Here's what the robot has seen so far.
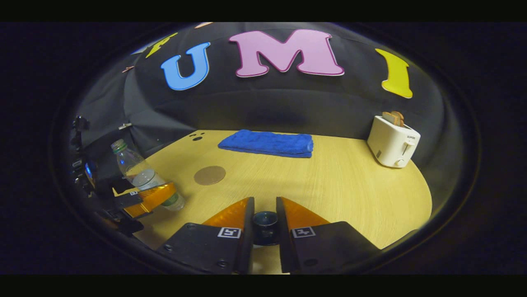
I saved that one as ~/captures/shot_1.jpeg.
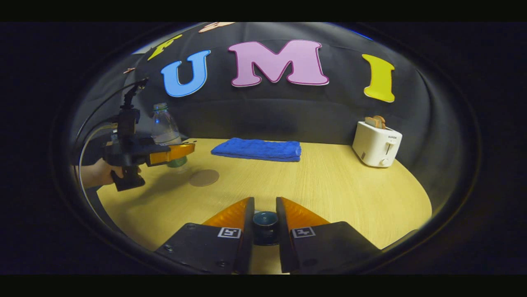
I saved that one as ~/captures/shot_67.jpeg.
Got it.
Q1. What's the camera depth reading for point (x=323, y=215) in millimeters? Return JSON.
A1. {"value_mm": 208}

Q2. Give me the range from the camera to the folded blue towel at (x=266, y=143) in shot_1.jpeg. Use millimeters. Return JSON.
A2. {"value_mm": 461}

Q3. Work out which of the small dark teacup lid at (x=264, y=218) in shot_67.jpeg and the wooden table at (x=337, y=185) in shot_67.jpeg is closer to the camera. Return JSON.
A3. {"value": "small dark teacup lid"}

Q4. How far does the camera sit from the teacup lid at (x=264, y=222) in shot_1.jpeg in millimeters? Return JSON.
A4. {"value_mm": 107}

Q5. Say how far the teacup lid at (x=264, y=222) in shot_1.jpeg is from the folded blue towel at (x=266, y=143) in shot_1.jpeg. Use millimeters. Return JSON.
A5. {"value_mm": 379}

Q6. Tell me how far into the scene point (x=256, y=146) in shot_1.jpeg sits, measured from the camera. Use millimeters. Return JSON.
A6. {"value_mm": 446}

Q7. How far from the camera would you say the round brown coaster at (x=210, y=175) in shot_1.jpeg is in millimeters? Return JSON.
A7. {"value_mm": 350}

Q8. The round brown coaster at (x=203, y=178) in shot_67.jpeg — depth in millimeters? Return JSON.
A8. {"value_mm": 349}

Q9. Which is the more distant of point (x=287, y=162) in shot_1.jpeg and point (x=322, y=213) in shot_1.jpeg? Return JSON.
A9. {"value": "point (x=287, y=162) in shot_1.jpeg"}

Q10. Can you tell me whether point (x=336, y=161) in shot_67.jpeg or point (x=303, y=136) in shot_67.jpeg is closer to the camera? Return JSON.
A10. {"value": "point (x=336, y=161) in shot_67.jpeg"}

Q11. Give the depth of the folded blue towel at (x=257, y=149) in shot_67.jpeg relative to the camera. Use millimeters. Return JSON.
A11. {"value_mm": 493}

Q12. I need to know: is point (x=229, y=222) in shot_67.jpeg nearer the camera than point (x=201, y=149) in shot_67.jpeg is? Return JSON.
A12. {"value": true}

